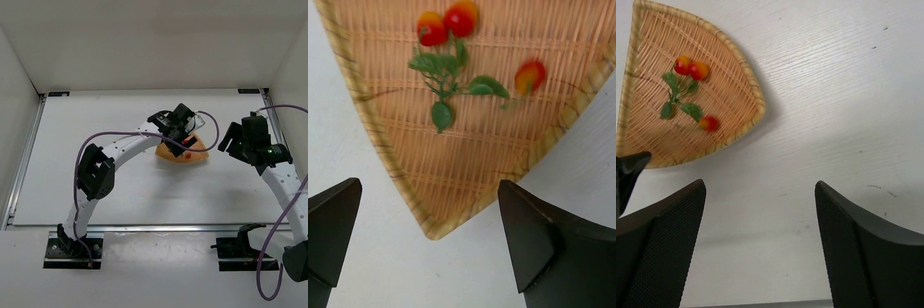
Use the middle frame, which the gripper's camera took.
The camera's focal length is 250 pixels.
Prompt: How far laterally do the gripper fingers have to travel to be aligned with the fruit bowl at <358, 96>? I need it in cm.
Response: Left: 6.3 cm.

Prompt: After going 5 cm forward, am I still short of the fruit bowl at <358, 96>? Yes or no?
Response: Yes.

